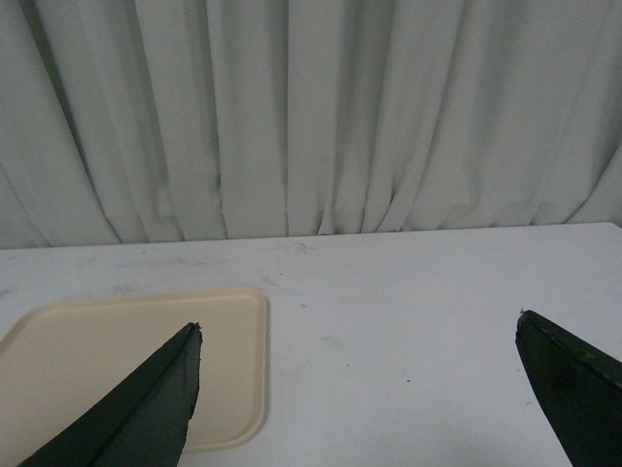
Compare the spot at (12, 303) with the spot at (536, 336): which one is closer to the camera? Out of the spot at (12, 303) and the spot at (536, 336), closest to the camera is the spot at (536, 336).
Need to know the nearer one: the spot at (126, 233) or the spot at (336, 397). In this photo, of the spot at (126, 233) and the spot at (336, 397), the one closer to the camera is the spot at (336, 397).
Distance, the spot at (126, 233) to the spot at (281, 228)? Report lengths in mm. The Euclidean distance from the spot at (126, 233) to the spot at (281, 228) measures 254 millimeters.
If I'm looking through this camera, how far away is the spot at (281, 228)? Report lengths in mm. From where the picture was taken, the spot at (281, 228) is about 633 millimeters away.
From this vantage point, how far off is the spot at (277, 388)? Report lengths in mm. The z-distance from the camera to the spot at (277, 388) is 395 millimeters.
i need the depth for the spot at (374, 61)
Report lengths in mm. Looking through the camera, the spot at (374, 61) is about 494 millimeters away.
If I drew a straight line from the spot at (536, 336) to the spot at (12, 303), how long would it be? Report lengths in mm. The distance separating the spot at (536, 336) and the spot at (12, 303) is roughly 635 millimeters.
